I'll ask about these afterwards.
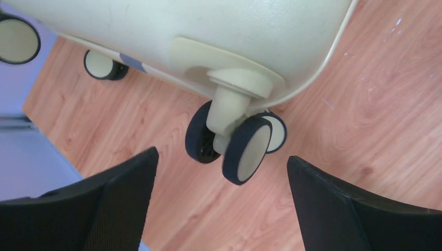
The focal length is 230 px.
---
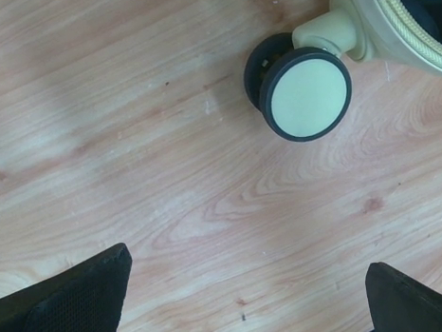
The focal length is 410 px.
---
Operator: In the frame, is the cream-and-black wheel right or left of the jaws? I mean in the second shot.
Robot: Right.
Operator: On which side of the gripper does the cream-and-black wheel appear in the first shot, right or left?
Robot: Left.
